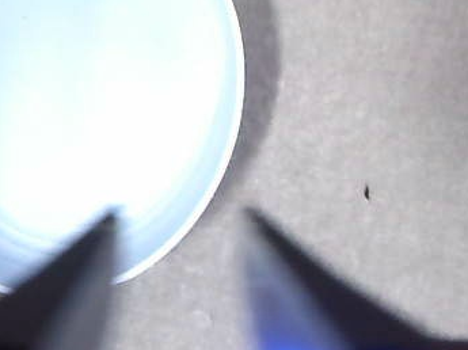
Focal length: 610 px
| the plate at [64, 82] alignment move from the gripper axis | 6.2 centimeters left; 3.5 centimeters down |
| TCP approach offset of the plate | 19.9 centimeters |
